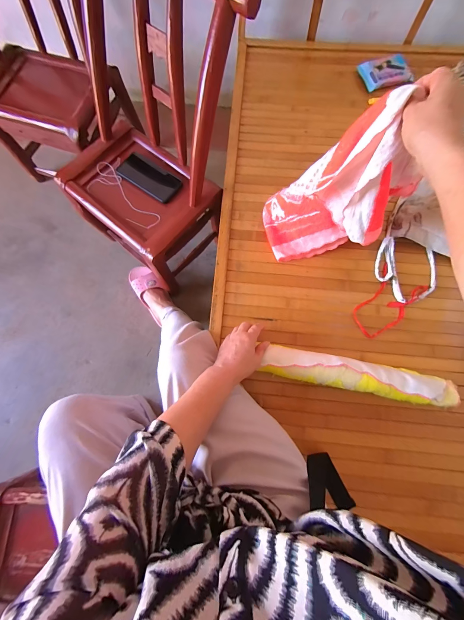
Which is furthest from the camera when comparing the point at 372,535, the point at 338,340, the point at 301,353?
the point at 338,340

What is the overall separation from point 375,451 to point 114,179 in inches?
34.75

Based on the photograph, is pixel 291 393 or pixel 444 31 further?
pixel 444 31

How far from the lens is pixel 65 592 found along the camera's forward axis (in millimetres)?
196

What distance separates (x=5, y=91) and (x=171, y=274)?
2.512 ft

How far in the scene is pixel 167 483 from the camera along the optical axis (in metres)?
0.295

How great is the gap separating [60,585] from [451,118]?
1.792 ft

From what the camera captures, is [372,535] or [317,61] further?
[317,61]

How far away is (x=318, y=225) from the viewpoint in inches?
21.44

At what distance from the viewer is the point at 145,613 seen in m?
0.177

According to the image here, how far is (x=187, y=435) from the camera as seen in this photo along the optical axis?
13.40 inches

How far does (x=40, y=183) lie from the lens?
102.1 cm

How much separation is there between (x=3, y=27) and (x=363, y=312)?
1.453m

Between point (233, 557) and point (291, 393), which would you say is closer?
point (233, 557)

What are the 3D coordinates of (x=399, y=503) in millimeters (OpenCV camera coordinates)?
(326, 376, 516)

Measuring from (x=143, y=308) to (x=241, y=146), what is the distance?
57.1 centimetres

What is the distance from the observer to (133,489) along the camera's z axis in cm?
27.5

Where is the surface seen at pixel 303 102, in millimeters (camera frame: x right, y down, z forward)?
(197, -572, 731)

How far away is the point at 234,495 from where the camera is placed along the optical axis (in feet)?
1.179

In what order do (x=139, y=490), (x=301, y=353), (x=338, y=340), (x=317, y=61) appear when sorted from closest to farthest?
(x=139, y=490) → (x=301, y=353) → (x=338, y=340) → (x=317, y=61)

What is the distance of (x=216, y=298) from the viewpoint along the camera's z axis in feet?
1.922

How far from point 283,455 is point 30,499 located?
574 millimetres

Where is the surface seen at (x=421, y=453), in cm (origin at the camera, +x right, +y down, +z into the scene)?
(35.0, 26.4, 48.8)
